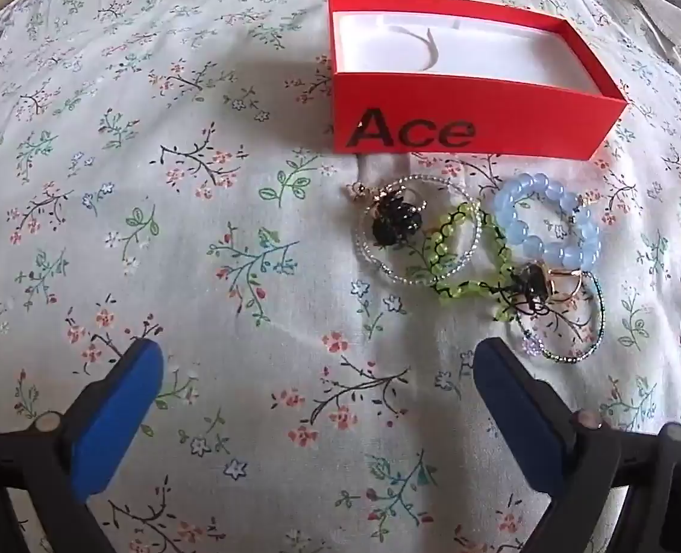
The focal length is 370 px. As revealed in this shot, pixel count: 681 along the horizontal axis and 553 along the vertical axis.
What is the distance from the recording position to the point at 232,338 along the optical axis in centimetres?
16.3

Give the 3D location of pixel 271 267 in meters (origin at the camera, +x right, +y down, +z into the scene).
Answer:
(-0.033, -0.004, 0.177)

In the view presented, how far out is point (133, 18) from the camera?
0.294 meters

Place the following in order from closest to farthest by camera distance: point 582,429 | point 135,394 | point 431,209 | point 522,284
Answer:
point 582,429, point 135,394, point 522,284, point 431,209

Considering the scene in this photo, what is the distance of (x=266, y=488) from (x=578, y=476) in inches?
4.70

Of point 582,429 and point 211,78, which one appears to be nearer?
point 582,429

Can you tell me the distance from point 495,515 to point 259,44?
0.325 meters

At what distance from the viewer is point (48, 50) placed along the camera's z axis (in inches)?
11.06

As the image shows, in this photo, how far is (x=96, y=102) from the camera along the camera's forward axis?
22.1 cm

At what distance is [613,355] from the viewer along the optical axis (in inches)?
5.87

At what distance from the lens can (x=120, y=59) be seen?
243mm

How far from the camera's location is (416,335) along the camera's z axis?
0.549ft

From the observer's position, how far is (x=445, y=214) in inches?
7.27

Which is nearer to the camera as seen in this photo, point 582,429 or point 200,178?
point 582,429

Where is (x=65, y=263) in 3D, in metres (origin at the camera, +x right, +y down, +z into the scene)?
(-0.155, -0.003, 0.170)

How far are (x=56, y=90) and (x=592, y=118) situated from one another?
0.417 m

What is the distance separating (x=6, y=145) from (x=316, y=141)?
0.270 m

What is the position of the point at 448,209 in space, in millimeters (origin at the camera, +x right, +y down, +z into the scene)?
(56, -34, 185)

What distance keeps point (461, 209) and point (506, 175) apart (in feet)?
0.148

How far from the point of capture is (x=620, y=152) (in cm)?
20.6

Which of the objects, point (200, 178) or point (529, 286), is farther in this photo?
point (200, 178)

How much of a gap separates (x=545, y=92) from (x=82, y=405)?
22.6cm

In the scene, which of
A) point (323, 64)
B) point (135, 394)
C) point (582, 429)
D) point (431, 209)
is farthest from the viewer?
point (323, 64)
